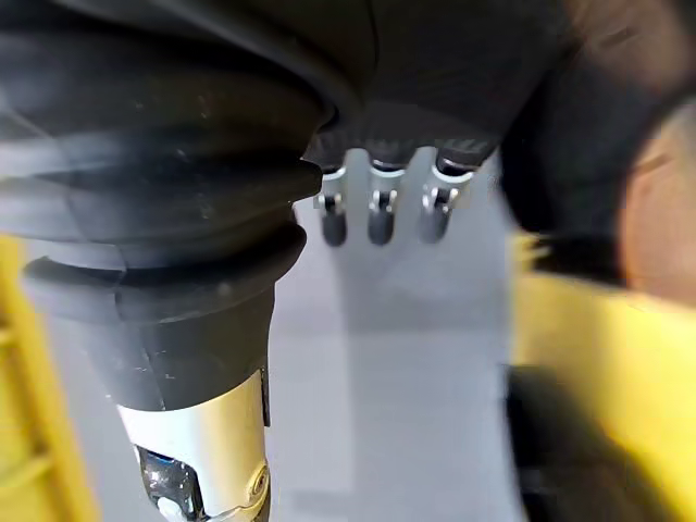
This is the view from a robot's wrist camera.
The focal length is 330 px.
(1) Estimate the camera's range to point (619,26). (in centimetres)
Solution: ~8.8 centimetres
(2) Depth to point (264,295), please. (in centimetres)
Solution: ~7.4 centimetres
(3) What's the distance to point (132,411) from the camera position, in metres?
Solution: ~0.073 metres
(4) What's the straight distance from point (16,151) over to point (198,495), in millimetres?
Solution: ~79 millimetres
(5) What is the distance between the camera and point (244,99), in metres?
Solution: ~0.051 metres
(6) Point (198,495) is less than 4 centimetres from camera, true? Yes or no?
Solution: no
